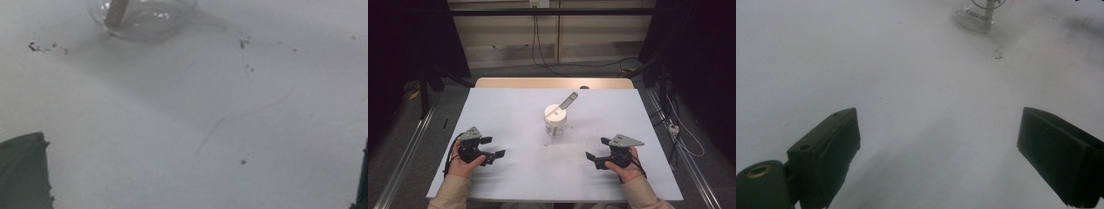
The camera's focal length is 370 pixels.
Operator: What's the range from the camera to the point at (88, 184)?
(1) 4.0 inches
(2) 6.3 inches
(3) 2.6 inches
Robot: (2)
Operator: Estimate the camera's range to the point at (322, 153).
(1) 13.3 inches
(2) 1.6 inches
(3) 6.6 inches
(4) 3.2 inches
Robot: (3)
Operator: Is the white table located at (334, 31) in excess of 20 inches from the lens?
(1) No
(2) Yes
Robot: (1)
